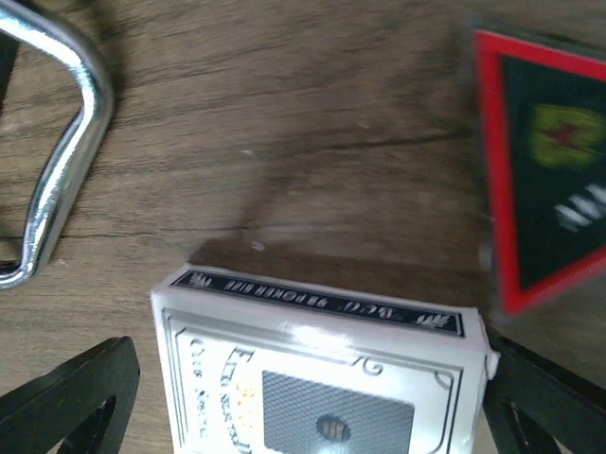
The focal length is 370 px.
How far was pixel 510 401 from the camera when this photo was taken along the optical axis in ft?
0.264

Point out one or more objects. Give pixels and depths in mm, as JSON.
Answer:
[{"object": "case handle", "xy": [74, 154], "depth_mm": 110}, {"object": "white card deck", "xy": [322, 378], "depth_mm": 92}, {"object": "red-black triangle", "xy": [549, 189], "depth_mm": 73}]

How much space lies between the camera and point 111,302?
137 mm

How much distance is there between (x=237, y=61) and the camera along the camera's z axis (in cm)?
9.5

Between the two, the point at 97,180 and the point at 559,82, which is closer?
the point at 559,82

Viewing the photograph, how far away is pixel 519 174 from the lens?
0.244 ft

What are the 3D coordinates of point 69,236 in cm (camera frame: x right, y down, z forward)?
(-8.5, 0.4, 13.4)

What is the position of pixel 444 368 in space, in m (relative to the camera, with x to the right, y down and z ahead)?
(0.032, 0.032, 0.083)

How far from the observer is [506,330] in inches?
3.74

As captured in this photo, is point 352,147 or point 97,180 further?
point 97,180

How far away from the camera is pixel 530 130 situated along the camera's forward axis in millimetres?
71

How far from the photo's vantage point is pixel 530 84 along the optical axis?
6.9cm

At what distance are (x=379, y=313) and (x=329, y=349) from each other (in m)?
0.015

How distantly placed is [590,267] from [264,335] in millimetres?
74

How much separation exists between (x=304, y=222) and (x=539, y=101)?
0.060 m

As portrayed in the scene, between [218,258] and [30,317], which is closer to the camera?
[218,258]

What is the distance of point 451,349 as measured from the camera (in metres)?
0.081
